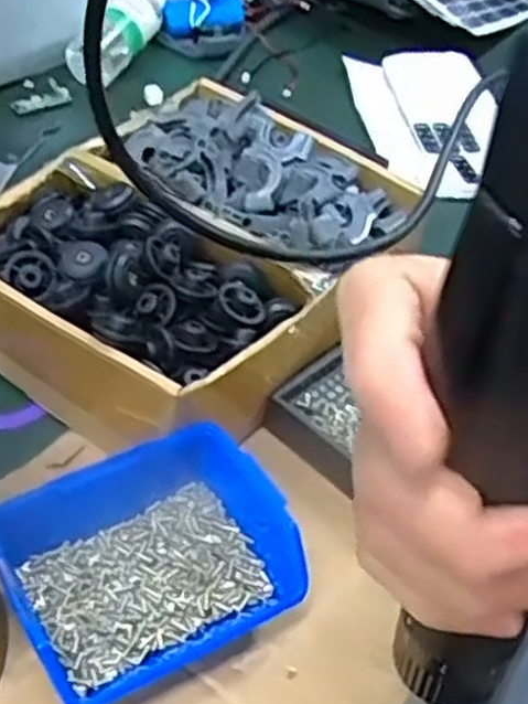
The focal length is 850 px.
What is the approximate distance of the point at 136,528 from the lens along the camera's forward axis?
14.22 inches

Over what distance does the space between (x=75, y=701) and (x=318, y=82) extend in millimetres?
515

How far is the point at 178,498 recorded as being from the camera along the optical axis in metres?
0.37

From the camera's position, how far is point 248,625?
32.9 cm

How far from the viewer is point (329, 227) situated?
435 mm

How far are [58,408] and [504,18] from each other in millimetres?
585

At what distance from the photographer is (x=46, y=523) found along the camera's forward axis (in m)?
0.36

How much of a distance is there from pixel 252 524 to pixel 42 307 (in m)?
0.13

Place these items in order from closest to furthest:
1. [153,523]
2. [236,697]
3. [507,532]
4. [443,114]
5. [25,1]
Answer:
[507,532]
[236,697]
[153,523]
[25,1]
[443,114]

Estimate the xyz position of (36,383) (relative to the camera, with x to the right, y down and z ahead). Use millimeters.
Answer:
(-111, 15, 408)

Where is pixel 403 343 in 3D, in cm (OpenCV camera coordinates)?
(2.8, -0.1, 17.4)

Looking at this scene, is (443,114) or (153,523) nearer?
(153,523)

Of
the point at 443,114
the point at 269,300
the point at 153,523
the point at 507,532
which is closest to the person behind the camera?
the point at 507,532

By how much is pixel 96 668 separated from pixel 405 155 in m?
0.46

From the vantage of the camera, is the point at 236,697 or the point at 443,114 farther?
the point at 443,114

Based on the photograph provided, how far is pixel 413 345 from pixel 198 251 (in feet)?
0.84

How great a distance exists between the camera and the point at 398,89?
0.69 metres

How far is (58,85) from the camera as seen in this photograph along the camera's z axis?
64.2 cm

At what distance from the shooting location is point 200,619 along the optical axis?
1.103 ft

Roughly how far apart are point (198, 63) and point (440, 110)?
194 mm

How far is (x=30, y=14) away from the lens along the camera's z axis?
0.62m

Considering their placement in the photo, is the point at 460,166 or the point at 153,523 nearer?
the point at 153,523

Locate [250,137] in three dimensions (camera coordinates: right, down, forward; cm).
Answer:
(-0.8, -11.5, 46.7)
